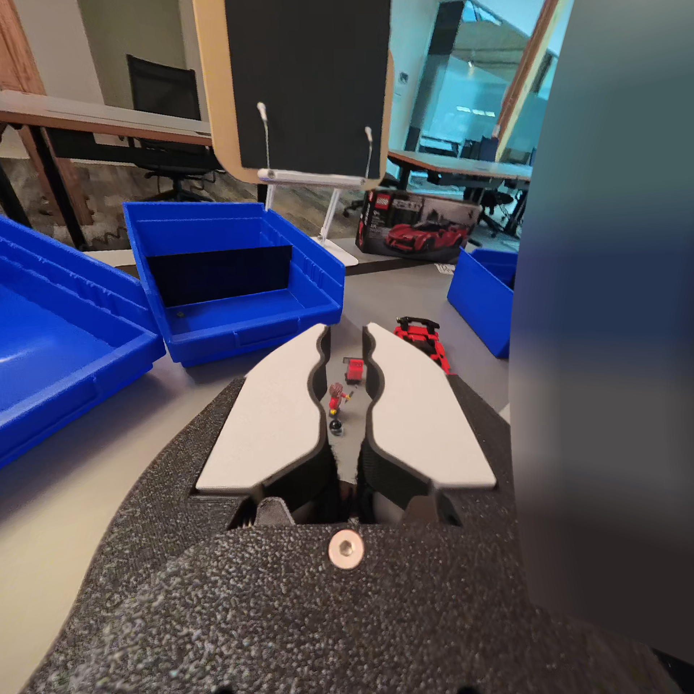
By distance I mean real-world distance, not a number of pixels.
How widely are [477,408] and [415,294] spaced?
0.53 meters

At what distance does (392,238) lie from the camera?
2.309 ft

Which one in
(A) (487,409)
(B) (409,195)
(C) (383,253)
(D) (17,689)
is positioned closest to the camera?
(A) (487,409)

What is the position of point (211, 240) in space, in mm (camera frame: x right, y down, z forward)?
(-236, -185, 507)

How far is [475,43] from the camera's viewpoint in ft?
14.48

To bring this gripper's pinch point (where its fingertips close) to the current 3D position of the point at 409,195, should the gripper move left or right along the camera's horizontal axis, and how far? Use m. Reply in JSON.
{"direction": "right", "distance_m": 0.140}

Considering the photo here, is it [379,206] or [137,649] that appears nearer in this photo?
[137,649]

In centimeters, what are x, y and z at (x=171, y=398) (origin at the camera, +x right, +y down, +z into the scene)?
(-18.1, 5.3, 29.9)

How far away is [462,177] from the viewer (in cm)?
255.3

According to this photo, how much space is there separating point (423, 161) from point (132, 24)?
4.64 meters

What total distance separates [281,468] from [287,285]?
0.45 m

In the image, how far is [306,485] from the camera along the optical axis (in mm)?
72

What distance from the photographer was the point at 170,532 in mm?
56

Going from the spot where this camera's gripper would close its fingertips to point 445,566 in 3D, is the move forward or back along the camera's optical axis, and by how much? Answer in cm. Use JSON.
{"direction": "back", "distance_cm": 9.7}

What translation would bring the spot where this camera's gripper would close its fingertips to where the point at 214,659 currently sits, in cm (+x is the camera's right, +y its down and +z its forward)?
(-1.8, 5.1, -10.5)

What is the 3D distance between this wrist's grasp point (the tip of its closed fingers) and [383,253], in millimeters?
629

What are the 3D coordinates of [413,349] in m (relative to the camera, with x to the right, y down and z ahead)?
(0.024, 0.001, 0.107)

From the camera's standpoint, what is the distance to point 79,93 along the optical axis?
364.9 centimetres

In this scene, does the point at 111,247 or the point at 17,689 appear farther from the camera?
the point at 111,247

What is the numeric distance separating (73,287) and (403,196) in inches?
23.74

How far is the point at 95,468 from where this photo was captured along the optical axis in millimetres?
236

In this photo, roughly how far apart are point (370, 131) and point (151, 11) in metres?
5.84

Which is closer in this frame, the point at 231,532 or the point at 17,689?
the point at 231,532

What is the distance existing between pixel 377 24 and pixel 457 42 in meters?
5.75

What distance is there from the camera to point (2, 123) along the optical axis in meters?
1.16

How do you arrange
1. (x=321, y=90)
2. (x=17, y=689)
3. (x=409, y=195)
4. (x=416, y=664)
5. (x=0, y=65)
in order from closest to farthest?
(x=416, y=664) → (x=17, y=689) → (x=321, y=90) → (x=409, y=195) → (x=0, y=65)

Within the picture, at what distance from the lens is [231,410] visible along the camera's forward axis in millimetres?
83
